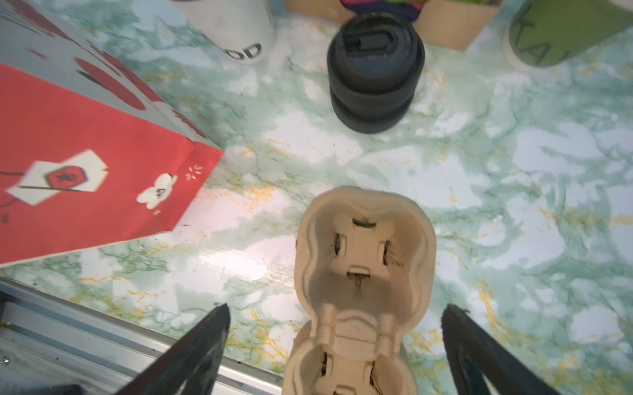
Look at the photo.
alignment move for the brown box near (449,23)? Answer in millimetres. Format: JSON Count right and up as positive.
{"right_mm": 111, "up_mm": 126}
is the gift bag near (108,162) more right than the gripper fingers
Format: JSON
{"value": false}
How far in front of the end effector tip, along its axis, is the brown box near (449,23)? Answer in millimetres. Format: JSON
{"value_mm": 190}
